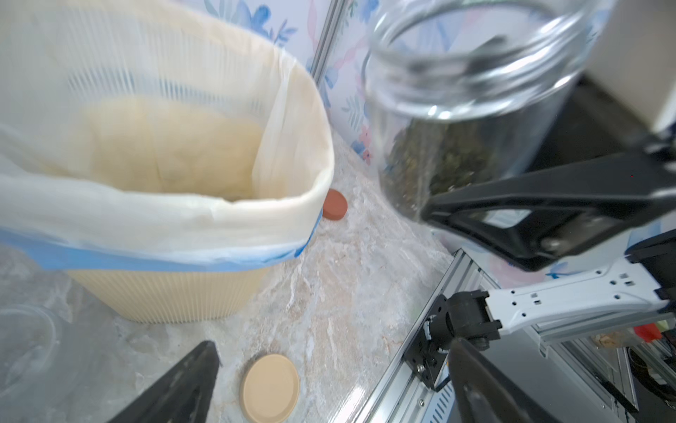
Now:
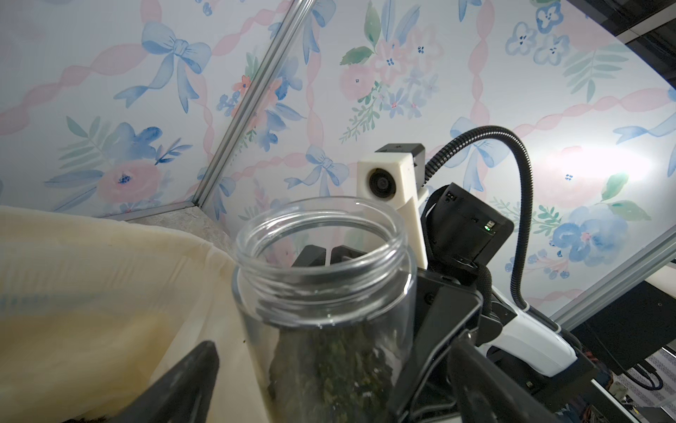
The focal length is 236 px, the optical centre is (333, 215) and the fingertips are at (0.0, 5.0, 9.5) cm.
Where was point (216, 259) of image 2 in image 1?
[287, 61]
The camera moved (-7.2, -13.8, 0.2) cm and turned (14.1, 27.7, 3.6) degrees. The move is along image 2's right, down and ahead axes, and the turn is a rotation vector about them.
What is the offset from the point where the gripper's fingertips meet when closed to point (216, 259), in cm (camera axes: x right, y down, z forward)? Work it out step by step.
In image 1: (287, 61)
Lens distortion: small, but non-square pixels can throw off triangulation
Depth by eye ≈ 25.6 cm
Right of the camera ≈ -12.6 cm
Down from the camera ≈ 4.4 cm
From the fingertips = (right, down, depth) − fingertips = (-12.6, 4.4, 25.6) − (0.0, 5.0, 9.5) = (-12.6, -0.6, 16.1) cm
Is that point where the fingertips would close? no
